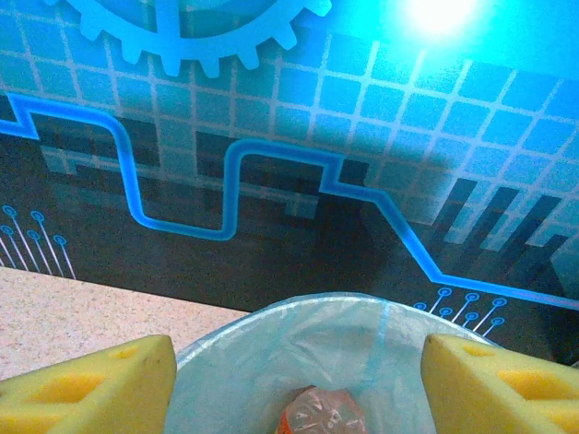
distance from camera to pixel (287, 144)	35.3 cm
depth at pixel (312, 68)	30.3 cm
pixel (312, 68) / pixel (163, 157) distance	18.1 cm
pixel (507, 64) camera range	28.0 cm
pixel (329, 65) distance from lens	30.0 cm
real distance pixel (252, 26) to pixel (329, 65)	7.0 cm
